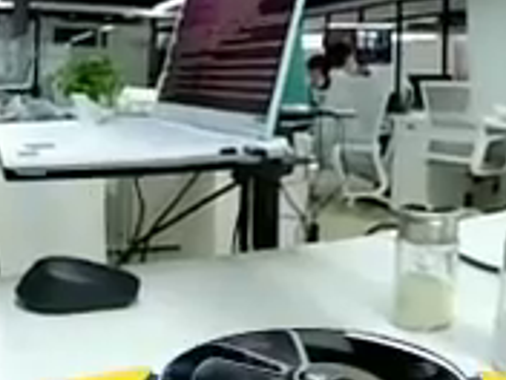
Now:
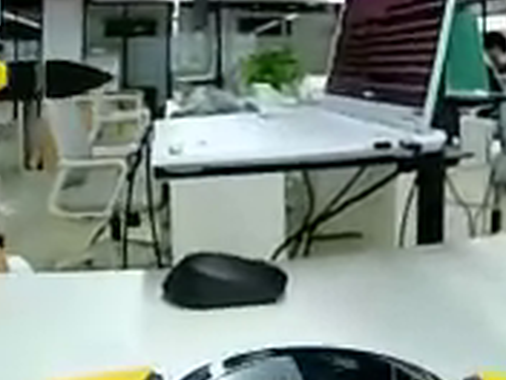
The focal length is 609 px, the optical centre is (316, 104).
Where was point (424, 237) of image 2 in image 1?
[259, 243]
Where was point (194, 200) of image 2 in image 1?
[22, 209]
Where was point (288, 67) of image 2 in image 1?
[107, 78]
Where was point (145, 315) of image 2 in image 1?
[3, 320]
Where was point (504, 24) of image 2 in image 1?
[320, 42]
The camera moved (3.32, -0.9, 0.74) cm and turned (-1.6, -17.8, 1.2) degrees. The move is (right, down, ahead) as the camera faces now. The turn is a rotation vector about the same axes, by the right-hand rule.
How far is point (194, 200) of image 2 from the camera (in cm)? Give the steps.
Match in image 1: (22, 209)
Lens distortion: too large to triangulate
Depth ≈ 195.6 cm
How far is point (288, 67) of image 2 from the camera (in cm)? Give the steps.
Match in image 1: (107, 78)
Lens distortion: too large to triangulate
Depth ≈ 315.8 cm
